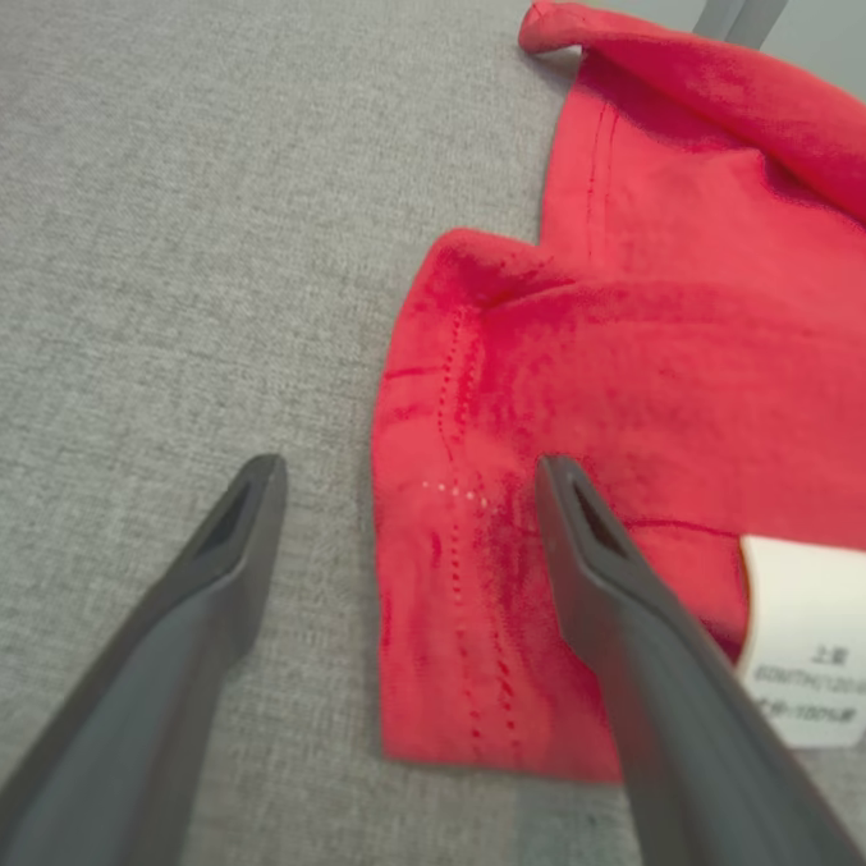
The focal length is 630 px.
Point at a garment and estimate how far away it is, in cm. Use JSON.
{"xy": [832, 369], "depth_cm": 10.0}
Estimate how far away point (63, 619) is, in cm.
8.7
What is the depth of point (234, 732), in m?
0.084
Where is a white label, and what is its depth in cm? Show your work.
Location: (832, 637)
Opposite edges: (826, 746), (832, 548)
Apparent size = sqrt((832 - 826)^2 + (746 - 548)^2) = 198 px
Real size ≈ 2.9 cm
Distance from the camera = focal length * real size / apparent size = 630 * 2.9 / 198 = 9.2 cm
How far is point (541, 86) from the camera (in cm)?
20.8
